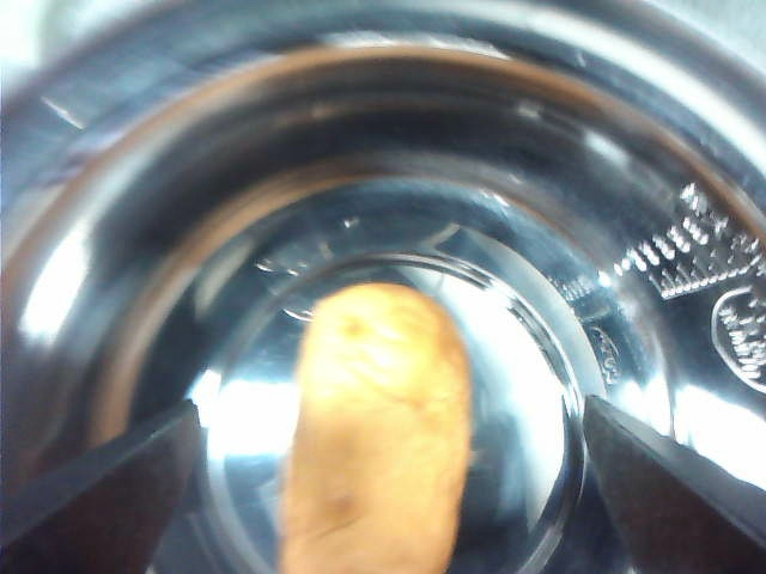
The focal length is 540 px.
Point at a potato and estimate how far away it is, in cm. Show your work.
Pixel: (378, 457)
Endpoints: (299, 424), (468, 445)
Apparent size = √((468 - 299)² + (445 - 424)²) = 170 px
Real size ≈ 4.4 cm
Distance = focal length · real size / apparent size = 540 · 4.4 / 170 = 14.0 cm
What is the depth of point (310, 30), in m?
0.12
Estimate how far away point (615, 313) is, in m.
0.17
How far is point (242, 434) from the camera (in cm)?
19.6
